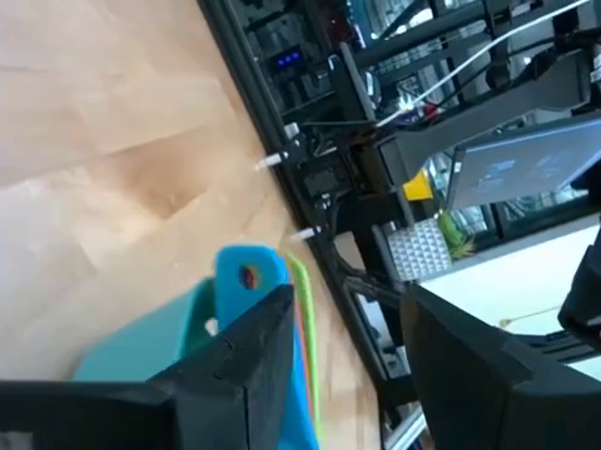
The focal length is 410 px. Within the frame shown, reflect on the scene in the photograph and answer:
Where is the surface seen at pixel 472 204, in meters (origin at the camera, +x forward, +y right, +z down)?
(1.157, 0.496, -0.060)

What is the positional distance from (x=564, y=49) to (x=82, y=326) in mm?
557

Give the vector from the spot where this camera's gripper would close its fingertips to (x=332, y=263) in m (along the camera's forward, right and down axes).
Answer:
(0.469, 0.033, 0.034)

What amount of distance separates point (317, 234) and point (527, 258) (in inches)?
122.76

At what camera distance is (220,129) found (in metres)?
0.407

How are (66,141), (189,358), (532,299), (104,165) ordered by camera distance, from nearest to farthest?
1. (189,358)
2. (66,141)
3. (104,165)
4. (532,299)

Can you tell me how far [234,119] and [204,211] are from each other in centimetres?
18.2

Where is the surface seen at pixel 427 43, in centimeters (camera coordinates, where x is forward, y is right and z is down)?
(98.1, 31.0, -44.4)

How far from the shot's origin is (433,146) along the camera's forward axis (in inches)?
19.91

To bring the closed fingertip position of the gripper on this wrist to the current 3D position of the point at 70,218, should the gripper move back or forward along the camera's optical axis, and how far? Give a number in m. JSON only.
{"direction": "forward", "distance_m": 0.074}

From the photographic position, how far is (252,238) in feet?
1.262

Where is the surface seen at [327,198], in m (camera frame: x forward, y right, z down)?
(0.555, 0.037, -0.037)

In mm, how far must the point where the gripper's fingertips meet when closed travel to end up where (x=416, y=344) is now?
23

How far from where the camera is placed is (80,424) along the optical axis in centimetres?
3.6

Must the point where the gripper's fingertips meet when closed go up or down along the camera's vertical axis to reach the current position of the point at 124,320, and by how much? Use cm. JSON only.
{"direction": "down", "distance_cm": 2.5}

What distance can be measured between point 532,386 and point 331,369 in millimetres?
433

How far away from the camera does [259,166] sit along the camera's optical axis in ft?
1.596

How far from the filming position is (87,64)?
23.6cm

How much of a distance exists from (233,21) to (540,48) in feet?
1.262

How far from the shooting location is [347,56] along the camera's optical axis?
947 millimetres

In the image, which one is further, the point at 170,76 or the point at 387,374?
the point at 387,374

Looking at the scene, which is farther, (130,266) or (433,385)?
(130,266)

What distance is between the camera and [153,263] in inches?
8.97

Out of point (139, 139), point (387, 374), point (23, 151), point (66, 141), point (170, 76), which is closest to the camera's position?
point (23, 151)

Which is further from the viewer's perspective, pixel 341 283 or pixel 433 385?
pixel 341 283

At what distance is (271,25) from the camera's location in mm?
3215

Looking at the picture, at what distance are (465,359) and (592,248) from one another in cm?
16.3
